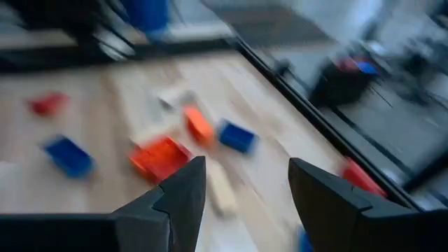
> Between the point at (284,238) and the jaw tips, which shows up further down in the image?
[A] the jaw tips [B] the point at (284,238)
B
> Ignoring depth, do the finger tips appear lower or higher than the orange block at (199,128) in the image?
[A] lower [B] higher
A
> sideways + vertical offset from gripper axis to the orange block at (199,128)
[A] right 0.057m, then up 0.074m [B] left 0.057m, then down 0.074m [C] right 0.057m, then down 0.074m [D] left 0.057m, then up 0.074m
B
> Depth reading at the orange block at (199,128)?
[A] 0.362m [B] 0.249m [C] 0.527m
A
